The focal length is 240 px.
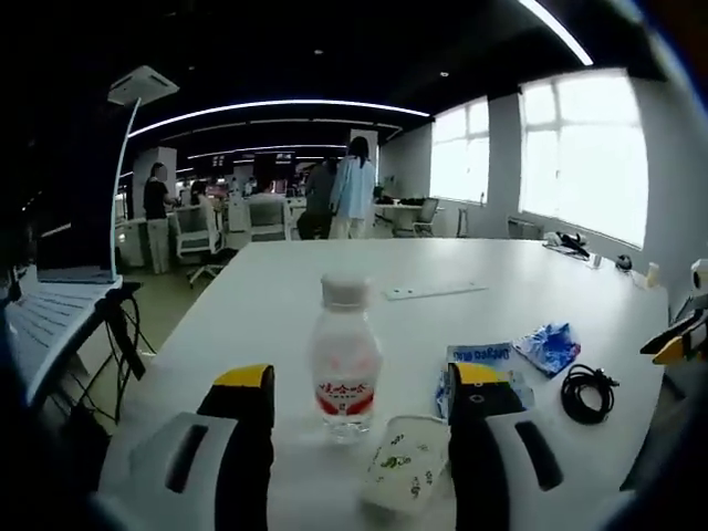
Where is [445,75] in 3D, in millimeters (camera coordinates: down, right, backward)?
(-2562, 1146, -2266)

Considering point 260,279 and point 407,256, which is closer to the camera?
point 260,279

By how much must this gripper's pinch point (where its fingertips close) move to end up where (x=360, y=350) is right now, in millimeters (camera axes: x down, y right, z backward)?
(7, 2, -22)

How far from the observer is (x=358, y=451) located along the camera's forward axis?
6.94 inches

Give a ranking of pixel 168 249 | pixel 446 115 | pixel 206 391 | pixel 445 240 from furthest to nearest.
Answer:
1. pixel 446 115
2. pixel 168 249
3. pixel 445 240
4. pixel 206 391

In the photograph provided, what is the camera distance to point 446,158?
4.14 meters

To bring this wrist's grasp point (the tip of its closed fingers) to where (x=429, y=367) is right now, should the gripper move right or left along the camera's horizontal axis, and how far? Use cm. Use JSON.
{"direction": "right", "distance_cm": 10.0}

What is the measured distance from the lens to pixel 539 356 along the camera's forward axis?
0.27m

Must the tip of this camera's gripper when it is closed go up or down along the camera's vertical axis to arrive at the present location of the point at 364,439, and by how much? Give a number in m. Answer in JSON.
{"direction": "down", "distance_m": 0.131}

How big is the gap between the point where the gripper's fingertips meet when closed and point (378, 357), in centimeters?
4.1

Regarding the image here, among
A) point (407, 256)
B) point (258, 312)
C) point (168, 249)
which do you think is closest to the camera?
point (258, 312)

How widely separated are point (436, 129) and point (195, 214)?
4784 mm

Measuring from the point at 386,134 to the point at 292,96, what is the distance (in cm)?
341.2

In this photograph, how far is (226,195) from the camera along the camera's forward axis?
3.03 meters

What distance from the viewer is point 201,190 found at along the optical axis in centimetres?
208.9

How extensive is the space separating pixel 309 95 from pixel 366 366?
4620mm

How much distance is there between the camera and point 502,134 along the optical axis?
101.12 inches

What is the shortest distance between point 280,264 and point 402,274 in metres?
0.37

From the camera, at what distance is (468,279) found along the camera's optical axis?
62.9 cm

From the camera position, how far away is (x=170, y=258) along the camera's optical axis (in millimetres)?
2487

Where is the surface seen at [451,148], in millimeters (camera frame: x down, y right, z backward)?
(-2232, 1766, -3923)

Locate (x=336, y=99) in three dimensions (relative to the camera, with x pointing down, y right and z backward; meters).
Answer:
(-3.023, -0.454, -3.512)

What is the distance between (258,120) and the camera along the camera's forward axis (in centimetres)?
420.5

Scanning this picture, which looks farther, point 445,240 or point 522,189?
point 522,189

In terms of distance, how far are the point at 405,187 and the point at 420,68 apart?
3399 millimetres

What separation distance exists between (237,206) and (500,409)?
527.3cm
